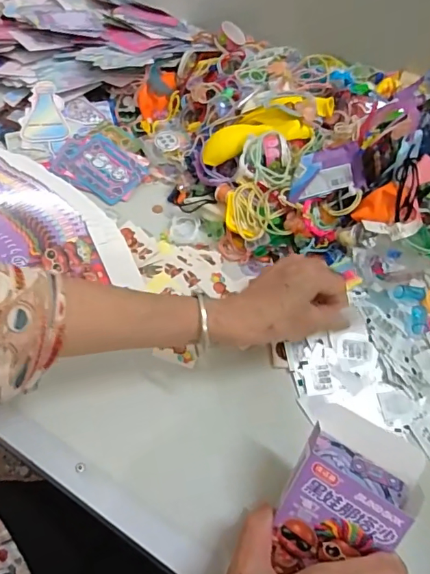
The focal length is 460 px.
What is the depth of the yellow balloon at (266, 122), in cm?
48.2
